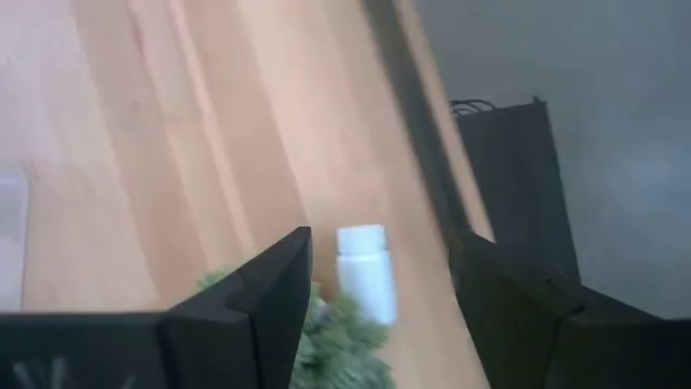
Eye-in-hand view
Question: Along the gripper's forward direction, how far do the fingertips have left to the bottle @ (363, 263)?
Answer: 12.0 cm.

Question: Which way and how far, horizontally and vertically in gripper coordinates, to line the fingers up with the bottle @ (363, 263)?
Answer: Right 0.3 cm, then down 7.9 cm.

